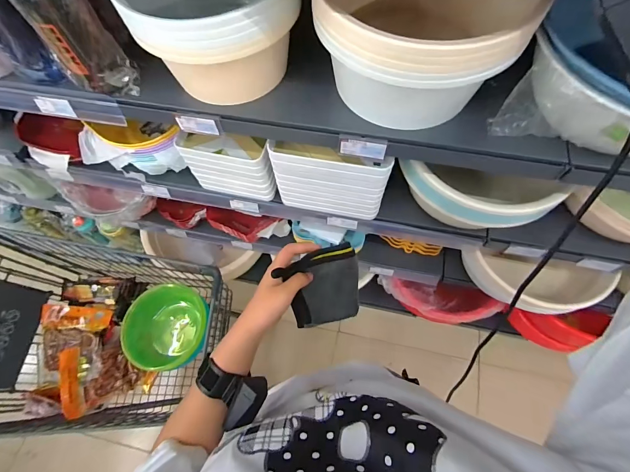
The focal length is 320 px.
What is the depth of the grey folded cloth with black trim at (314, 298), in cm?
42.9
